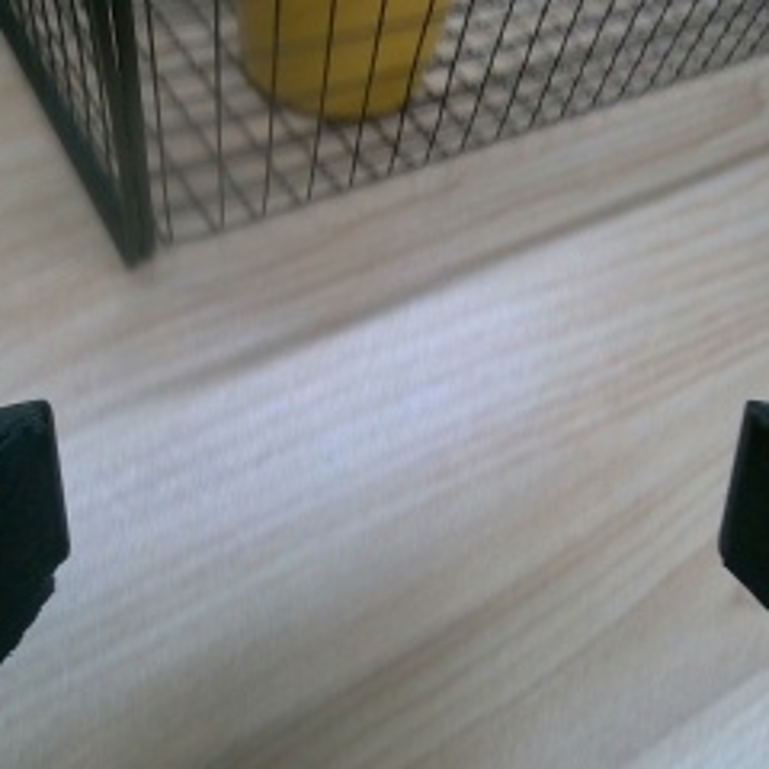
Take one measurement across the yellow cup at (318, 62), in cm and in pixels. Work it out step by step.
Physical size ≈ 5.4 cm
Endpoints: (245, 62), (427, 62)
Size in pixels = 427 - 245 = 182 px
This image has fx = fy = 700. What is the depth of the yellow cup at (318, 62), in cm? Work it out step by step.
Depth = focal length * physical size / size in pixels = 700 * 5.4 / 182 = 20.8 cm
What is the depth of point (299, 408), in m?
0.159
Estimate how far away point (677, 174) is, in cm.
21.9
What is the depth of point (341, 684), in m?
0.130
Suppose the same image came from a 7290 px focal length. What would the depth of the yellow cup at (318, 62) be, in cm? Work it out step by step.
Depth = focal length * physical size / size in pixels = 7290 * 5.4 / 182 = 216.3 cm
